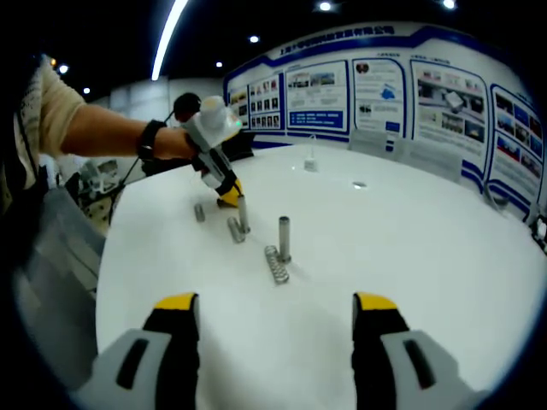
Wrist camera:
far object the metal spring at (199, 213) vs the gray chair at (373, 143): The gray chair
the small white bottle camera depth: 532 mm
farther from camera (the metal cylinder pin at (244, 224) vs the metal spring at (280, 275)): The metal cylinder pin
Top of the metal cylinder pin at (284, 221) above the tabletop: 56 mm
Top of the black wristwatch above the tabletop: 180 mm
